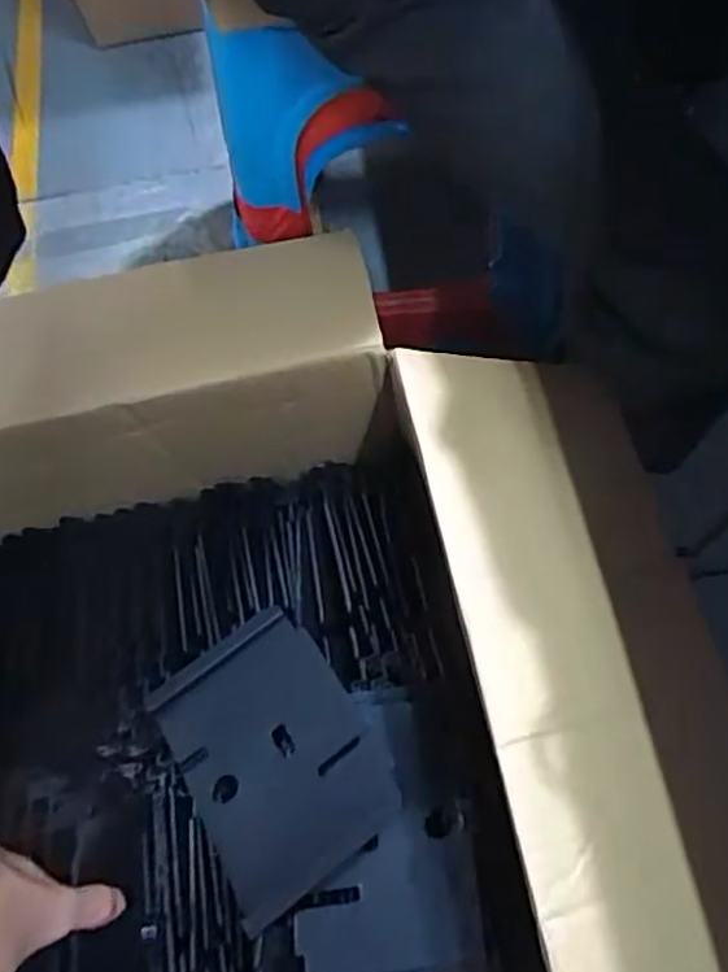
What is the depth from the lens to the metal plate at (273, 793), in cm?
55.6
